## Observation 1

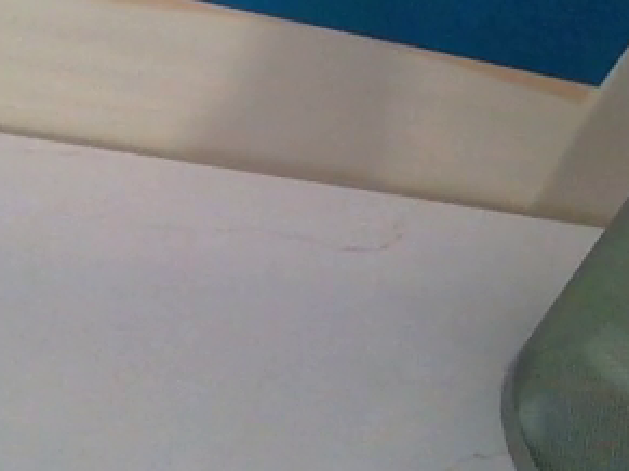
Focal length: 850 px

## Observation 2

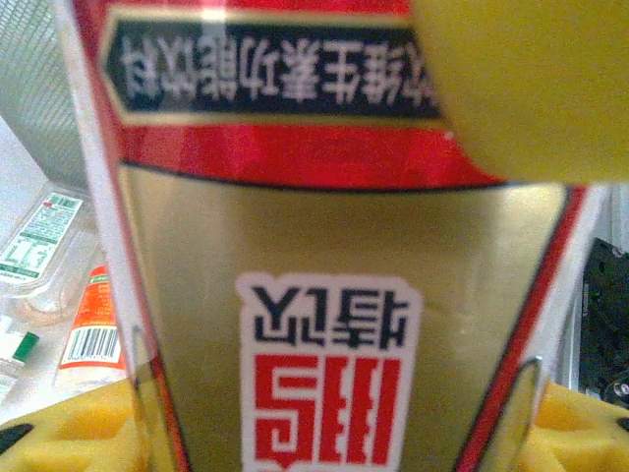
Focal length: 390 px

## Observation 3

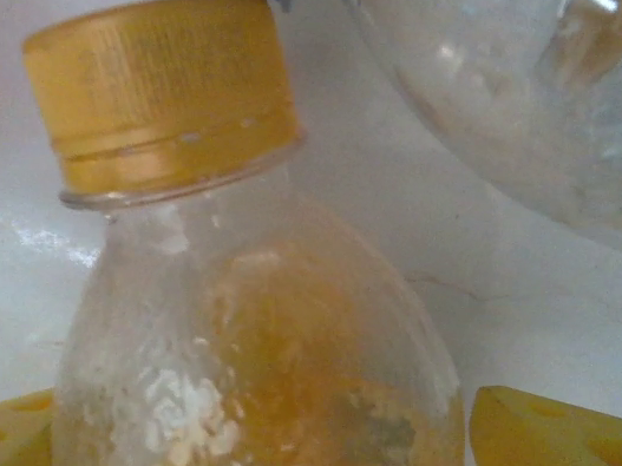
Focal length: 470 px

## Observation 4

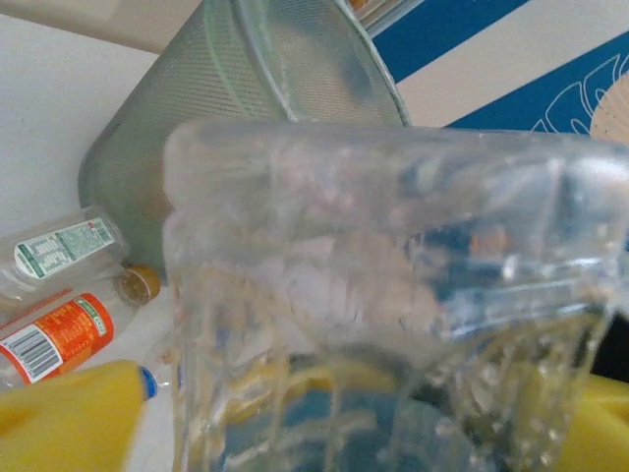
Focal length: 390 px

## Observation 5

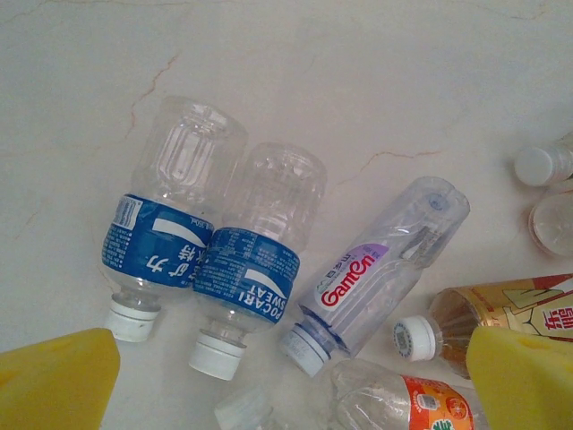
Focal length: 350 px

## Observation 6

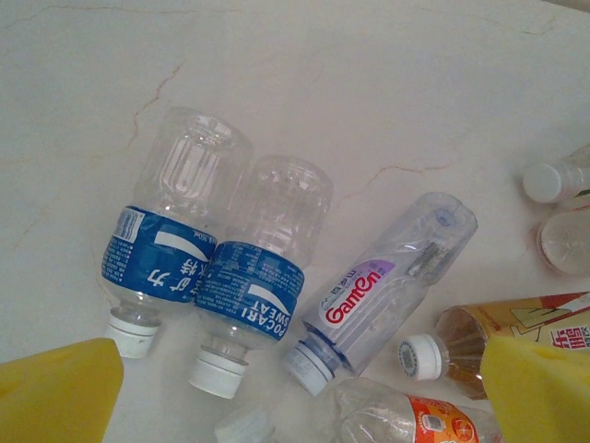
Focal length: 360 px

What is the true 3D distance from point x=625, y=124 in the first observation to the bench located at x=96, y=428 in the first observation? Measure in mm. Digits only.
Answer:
462
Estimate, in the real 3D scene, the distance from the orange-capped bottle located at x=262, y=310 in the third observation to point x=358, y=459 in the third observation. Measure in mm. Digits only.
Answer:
26
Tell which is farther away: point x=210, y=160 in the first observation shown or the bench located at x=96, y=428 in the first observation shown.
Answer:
point x=210, y=160 in the first observation shown
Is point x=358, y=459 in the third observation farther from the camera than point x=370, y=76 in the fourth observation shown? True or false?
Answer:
False.
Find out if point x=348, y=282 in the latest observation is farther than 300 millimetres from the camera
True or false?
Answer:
False.
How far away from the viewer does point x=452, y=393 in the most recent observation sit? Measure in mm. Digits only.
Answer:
280
